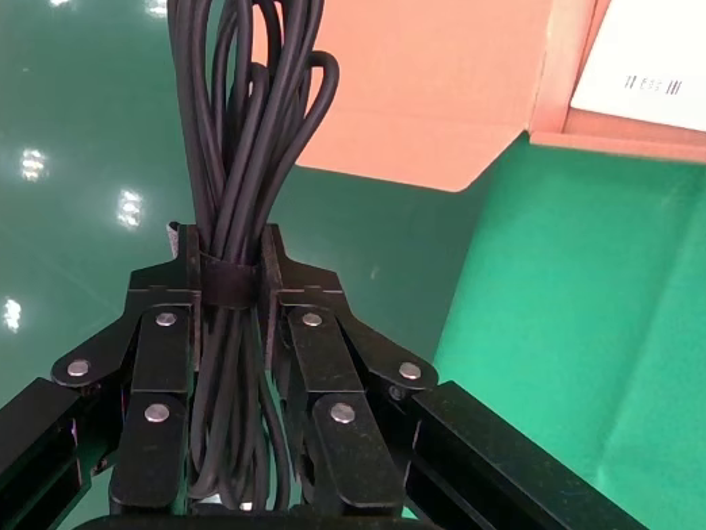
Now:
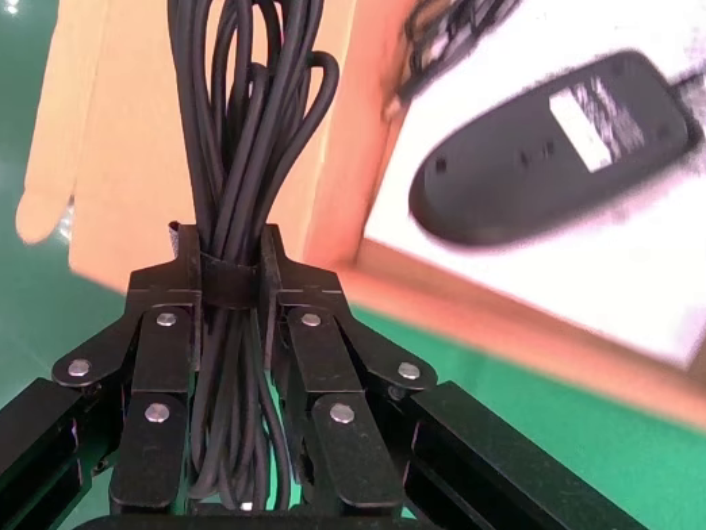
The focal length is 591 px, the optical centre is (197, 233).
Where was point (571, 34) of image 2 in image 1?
out of view
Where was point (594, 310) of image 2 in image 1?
out of view
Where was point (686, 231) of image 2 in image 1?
out of view
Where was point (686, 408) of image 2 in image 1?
out of view
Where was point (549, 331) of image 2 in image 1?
out of view
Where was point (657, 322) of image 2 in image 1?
out of view
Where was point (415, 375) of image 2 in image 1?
on the gripper
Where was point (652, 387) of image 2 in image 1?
out of view
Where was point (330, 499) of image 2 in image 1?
on the gripper
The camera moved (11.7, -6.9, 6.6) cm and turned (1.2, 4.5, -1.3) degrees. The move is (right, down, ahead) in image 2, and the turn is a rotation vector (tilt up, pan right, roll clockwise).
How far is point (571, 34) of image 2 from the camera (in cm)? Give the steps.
Same point in image 1: out of view, so can't triangulate
Depth by eye ≈ 24.2 cm
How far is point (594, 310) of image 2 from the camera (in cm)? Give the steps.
Same point in image 1: out of view, so can't triangulate
Depth by eye ≈ 24.0 cm
